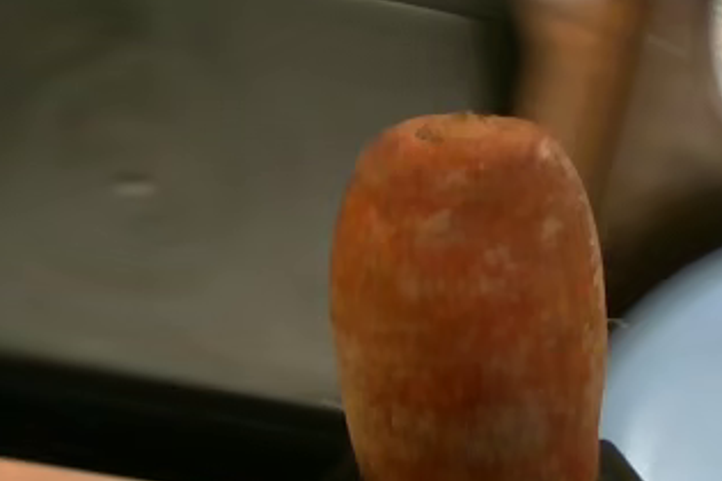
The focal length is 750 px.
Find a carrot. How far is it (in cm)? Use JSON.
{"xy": [468, 269], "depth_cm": 7.2}
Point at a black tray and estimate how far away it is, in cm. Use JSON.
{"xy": [69, 88], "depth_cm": 26.7}
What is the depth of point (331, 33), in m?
0.270
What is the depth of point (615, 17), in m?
0.274
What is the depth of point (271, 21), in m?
0.268
